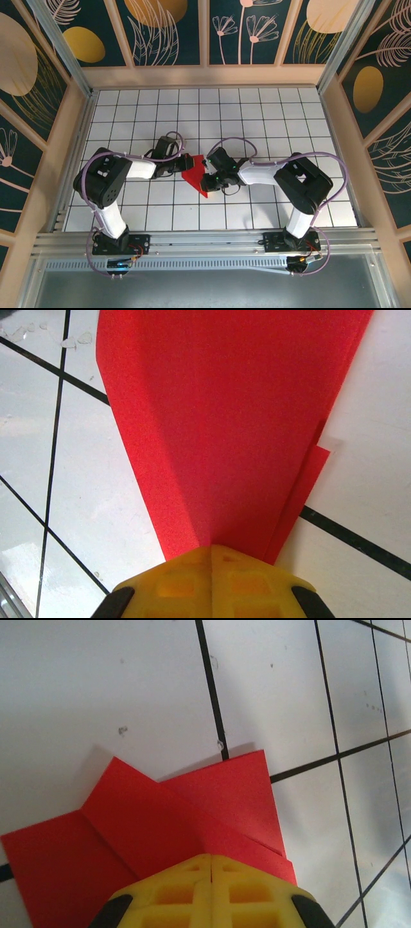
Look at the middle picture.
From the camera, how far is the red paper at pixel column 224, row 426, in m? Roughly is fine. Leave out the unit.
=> 0.08
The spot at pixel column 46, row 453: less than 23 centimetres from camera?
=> yes
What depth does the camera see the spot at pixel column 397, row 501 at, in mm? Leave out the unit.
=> 62
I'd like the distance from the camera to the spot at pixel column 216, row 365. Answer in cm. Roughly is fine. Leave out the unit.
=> 8
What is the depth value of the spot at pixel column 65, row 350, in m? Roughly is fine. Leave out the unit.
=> 0.12
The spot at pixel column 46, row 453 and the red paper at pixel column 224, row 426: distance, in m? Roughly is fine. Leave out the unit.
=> 0.12
